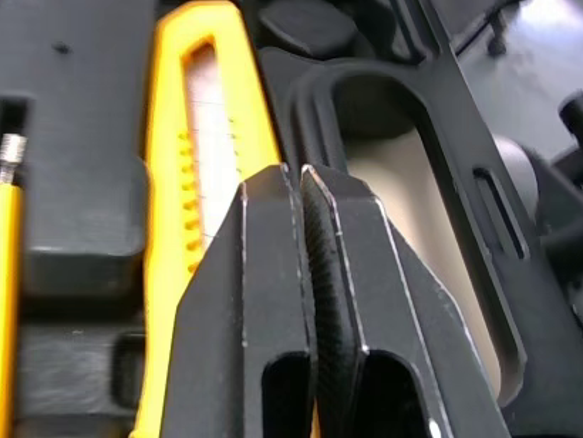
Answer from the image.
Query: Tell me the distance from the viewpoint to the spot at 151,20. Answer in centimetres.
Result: 15.0 centimetres
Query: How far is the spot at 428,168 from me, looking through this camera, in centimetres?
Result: 14.4 centimetres
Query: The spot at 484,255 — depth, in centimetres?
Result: 12.6 centimetres
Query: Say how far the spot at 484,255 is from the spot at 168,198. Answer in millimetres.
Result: 70 millimetres
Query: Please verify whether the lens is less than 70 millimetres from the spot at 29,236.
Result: No
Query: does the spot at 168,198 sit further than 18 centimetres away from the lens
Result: No
